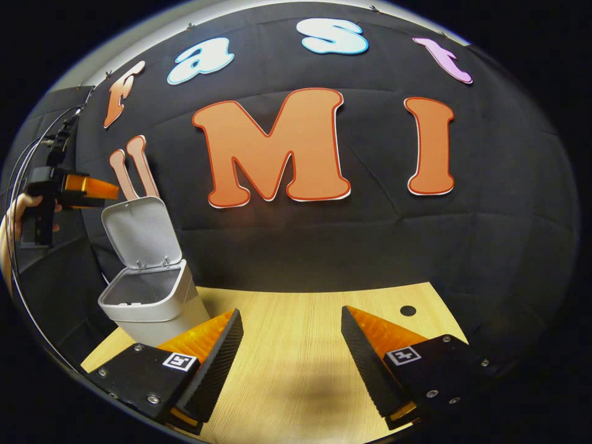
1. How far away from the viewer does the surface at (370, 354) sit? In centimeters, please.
7.3 centimeters
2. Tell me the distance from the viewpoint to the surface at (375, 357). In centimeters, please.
6.9 centimeters
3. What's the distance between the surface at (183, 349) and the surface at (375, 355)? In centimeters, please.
9.7 centimeters
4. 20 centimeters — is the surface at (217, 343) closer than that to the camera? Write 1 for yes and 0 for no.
1
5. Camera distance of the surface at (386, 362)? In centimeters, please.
6.1 centimeters
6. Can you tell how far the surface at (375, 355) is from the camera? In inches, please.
2.8 inches
